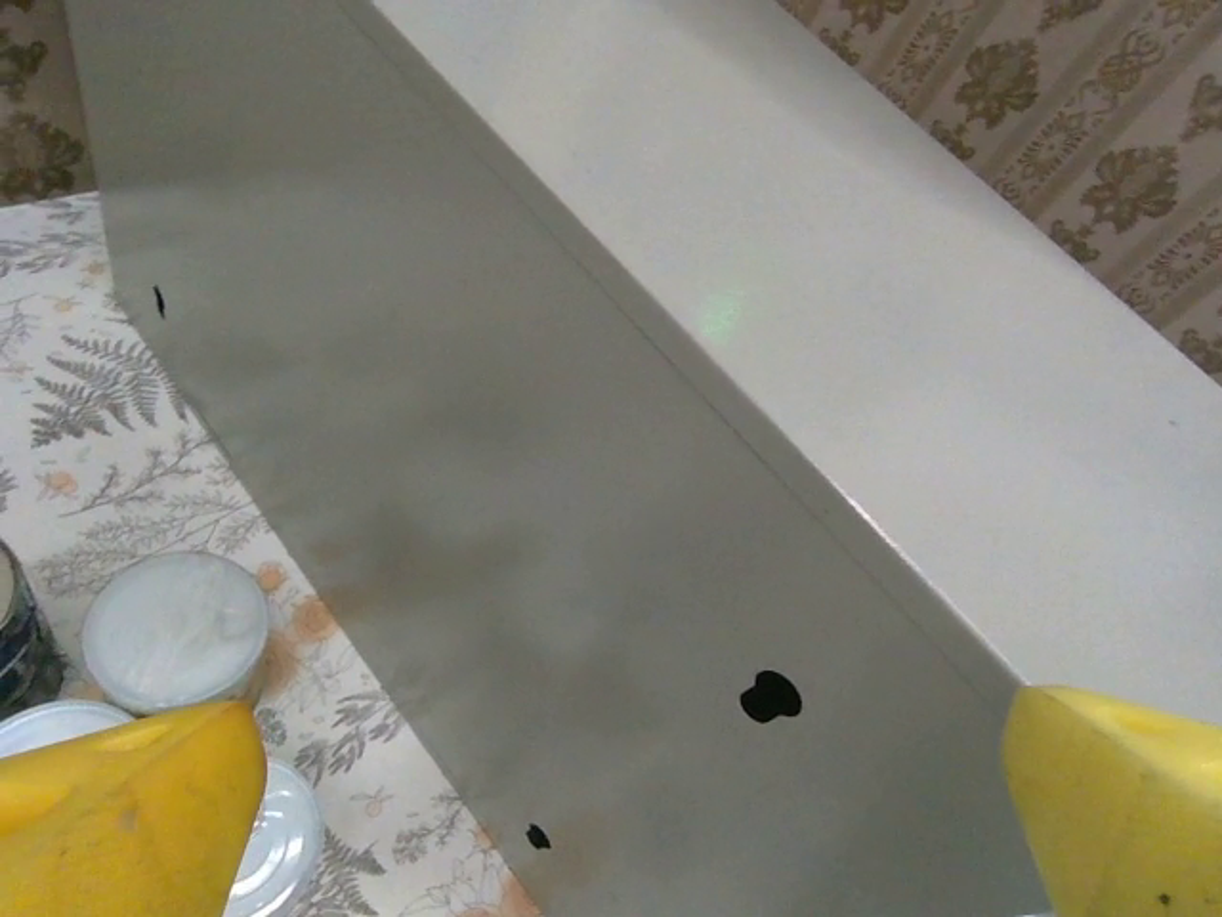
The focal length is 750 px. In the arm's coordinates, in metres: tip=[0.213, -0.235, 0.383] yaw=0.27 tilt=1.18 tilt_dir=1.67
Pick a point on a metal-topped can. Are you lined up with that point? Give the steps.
Metal-topped can: pixel (31, 660)
Spot straight below the gripper: (583, 775)
Offset right in the picture ≈ -0.169 m
Offset up in the picture ≈ 0.111 m
Picture right, in the arm's axes = (cos(yaw), sin(yaw)) = (cos(0.27), sin(0.27)) = (0.964, 0.267)
Picture up, in the arm's axes = (-sin(yaw), cos(yaw)) = (-0.267, 0.964)
Move = offset right × picture right + offset up × picture up = -0.169 × (0.964, 0.267) + 0.111 × (-0.267, 0.964) = (-0.193, 0.062) m
New position = tip + move = (0.213, -0.235) + (-0.193, 0.062) = (0.020, -0.173) m
Length of the move = √((-0.193)² + 0.062²) = 0.203 m
Lined up (within 0.02 m)? 0.203 ≥ 0.02, so no
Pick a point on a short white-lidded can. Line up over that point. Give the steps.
Short white-lidded can: pixel (176, 629)
Spot straight below the gripper: (583, 775)
Offset right in the picture ≈ -0.112 m
Offset up in the picture ≈ 0.124 m
Picture right, in the arm's axes = (cos(yaw), sin(yaw)) = (cos(0.27), sin(0.27)) = (0.964, 0.267)
Picture up, in the arm's axes = (-sin(yaw), cos(yaw)) = (-0.267, 0.964)
Move = offset right × picture right + offset up × picture up = -0.112 × (0.964, 0.267) + 0.124 × (-0.267, 0.964) = (-0.141, 0.090) m
New position = tip + move = (0.213, -0.235) + (-0.141, 0.090) = (0.072, -0.145) m
Length of the move = √((-0.141)² + 0.090²) = 0.167 m
Lined up before moving (within 0.02 m)? 0.167 ≥ 0.02, so no
